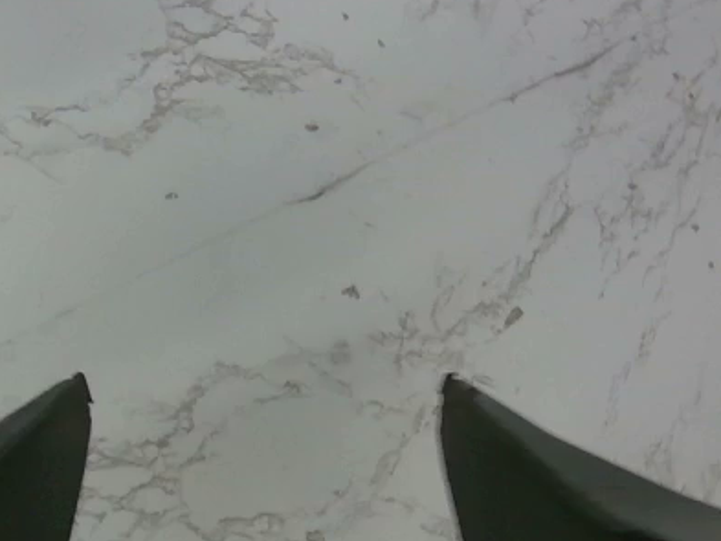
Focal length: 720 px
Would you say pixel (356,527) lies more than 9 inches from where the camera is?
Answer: Yep
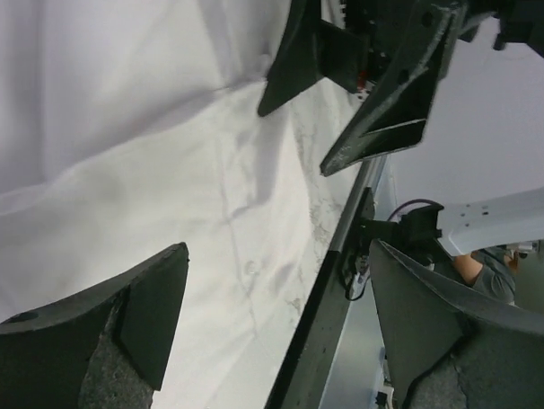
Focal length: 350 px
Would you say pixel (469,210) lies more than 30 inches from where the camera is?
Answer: Nope
